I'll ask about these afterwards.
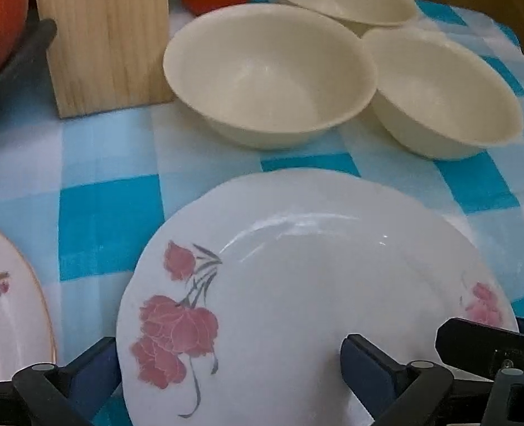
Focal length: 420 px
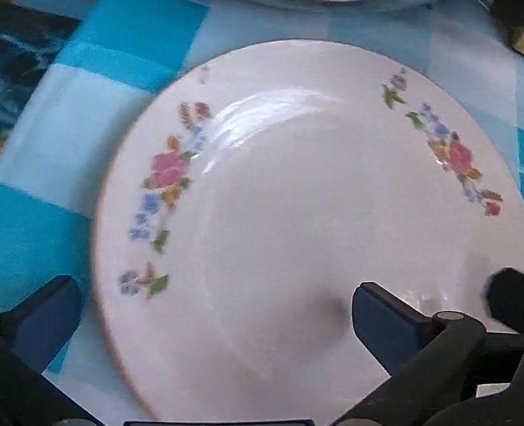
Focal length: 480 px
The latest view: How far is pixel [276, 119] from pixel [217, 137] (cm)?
2.6

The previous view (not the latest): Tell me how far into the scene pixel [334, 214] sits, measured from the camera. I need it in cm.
20.4

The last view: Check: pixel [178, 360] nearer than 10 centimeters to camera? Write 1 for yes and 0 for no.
0

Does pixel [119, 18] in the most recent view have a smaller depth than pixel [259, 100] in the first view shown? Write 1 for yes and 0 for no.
1

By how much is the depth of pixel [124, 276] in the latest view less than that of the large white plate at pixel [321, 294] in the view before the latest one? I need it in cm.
3.7

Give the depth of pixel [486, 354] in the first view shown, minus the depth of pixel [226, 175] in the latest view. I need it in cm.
-4.7

